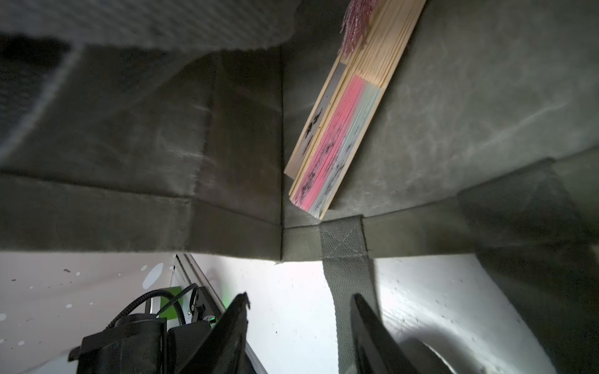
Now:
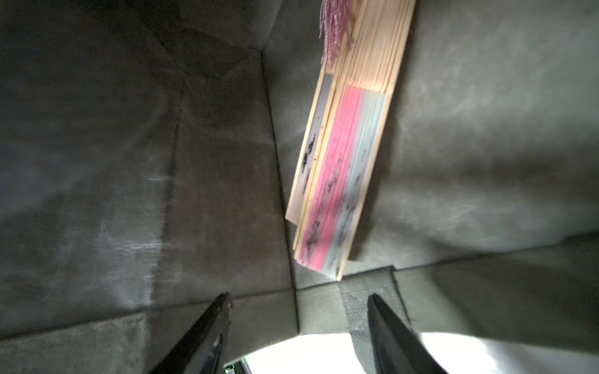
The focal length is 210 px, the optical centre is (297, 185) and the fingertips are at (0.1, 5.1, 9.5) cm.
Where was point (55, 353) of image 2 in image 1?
[129, 207]
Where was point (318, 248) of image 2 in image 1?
[310, 193]
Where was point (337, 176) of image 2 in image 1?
[334, 141]
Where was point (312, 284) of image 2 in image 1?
[297, 225]
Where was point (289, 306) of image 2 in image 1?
[277, 237]
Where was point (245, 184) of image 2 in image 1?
[257, 137]
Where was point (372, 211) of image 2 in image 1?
[354, 175]
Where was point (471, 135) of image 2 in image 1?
[429, 127]
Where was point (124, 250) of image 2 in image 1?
[175, 153]
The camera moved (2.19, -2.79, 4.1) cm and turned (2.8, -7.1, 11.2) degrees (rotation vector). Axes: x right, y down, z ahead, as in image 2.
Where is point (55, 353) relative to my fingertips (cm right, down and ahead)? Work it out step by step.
In image 1: (129, 207)
Lens distortion: small
Without the rotation = (129, 207) rotated by (-2.8, 7.1, -11.2) degrees = (174, 243)
Parallax in x = 174 - 55 = 119 px
Pixels from centre = 174 - 297 = -123 px
Depth = (focal length * move right - pixels from centre * move ahead) / parallax = (210 * 2.19 - (-123) * 4.1) / 119 = (459.9 - (-504.3)) / 119 = 964.2 / 119 = 8.1 cm
Right of the camera ~ -9.3 cm
Down from the camera ~ 6.1 cm
From the fingertips = (right, down, depth) - fingertips = (-9.3, 6.1, 8.1) - (0.1, 5.1, 9.5) = (-9.4, 1.0, -1.4) cm
Between the fingers? no
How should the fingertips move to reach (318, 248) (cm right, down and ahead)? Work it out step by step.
In image 1: (310, 193)
Lens distortion: small, but non-square pixels can throw off triangulation
Depth by eye ~ 14.8 cm
Right of the camera ~ 1.5 cm
Down from the camera ~ 4.1 cm
From the fingertips = (right, down, depth) - fingertips = (1.5, 4.1, 14.8) - (0.1, 5.1, 9.5) = (1.4, -1.0, 5.3) cm
Between the fingers? no
